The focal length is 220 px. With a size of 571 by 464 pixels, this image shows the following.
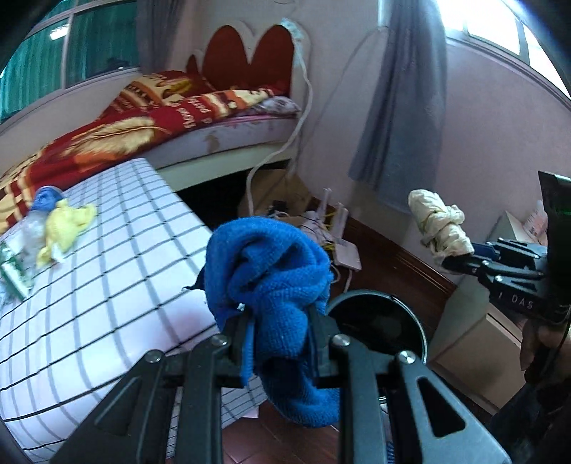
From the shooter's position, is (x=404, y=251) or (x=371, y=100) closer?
(x=371, y=100)

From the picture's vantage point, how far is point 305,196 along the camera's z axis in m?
0.876

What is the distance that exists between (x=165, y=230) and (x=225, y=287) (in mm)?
171

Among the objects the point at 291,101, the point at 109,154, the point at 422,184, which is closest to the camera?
the point at 109,154

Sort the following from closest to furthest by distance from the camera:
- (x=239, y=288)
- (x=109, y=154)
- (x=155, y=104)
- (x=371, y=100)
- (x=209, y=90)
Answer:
(x=239, y=288) < (x=109, y=154) < (x=371, y=100) < (x=155, y=104) < (x=209, y=90)

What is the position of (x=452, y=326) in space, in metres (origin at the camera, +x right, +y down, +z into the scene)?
(0.531, 0.257, 0.475)

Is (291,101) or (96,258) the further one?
(291,101)

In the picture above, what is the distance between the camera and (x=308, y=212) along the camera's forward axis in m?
1.068

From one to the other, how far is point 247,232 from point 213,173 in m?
0.742

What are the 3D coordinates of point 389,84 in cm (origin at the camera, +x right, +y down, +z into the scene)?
(32.7, -46.9, 46.0)

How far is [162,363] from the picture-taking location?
62 millimetres

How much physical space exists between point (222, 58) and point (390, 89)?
1.158m

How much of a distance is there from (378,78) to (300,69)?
1.429 feet

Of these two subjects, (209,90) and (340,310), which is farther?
(209,90)

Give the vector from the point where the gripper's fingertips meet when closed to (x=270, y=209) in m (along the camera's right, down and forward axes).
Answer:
(-0.041, -0.193, 0.895)

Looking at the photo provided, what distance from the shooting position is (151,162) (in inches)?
21.47

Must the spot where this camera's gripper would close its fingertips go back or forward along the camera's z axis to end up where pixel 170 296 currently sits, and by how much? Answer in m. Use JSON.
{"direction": "forward", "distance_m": 0.031}

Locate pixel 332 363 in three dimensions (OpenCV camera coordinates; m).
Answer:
(0.019, 0.044, 0.069)

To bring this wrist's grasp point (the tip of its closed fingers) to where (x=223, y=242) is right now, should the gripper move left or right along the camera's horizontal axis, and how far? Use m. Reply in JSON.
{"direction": "left", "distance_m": 0.024}

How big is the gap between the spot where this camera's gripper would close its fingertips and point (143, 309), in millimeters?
115

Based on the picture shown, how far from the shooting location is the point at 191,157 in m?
0.642

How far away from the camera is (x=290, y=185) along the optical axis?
3.338 ft

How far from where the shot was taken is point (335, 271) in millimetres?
796

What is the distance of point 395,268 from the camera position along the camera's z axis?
83.1 centimetres

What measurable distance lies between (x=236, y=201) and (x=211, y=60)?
111.2 centimetres

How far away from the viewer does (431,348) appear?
521mm

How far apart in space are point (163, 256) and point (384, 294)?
0.419 m
